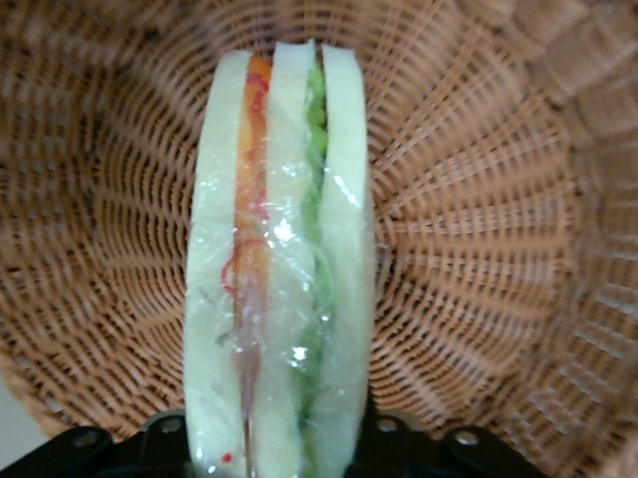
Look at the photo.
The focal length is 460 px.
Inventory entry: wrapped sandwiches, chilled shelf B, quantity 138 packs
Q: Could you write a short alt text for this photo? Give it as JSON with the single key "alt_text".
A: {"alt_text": "A plastic-wrapped white-bread sandwich between dark gripper fingers, above a woven wicker basket."}
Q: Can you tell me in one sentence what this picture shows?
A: A clear-wrapped sandwich with three slices of white bread and layers of orange-red and green filling is seen from above against a round brown woven basket, with black gripper parts at the bottom edge.
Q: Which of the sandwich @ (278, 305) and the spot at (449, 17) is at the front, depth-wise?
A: The sandwich @ (278, 305) is nearer the lens.
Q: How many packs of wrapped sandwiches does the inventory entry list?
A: 138 packs
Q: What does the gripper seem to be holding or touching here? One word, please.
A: Sandwich
